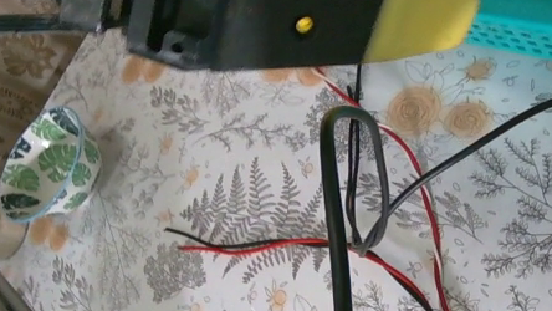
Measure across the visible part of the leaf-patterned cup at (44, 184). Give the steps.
Physical size ~ 11.4 cm
Edges: (25, 223), (78, 117)
Apparent size = sqrt((78 - 25)**2 + (223 - 117)**2) = 119 px
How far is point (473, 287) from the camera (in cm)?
28.9
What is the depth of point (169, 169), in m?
0.46
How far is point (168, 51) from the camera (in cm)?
11.5
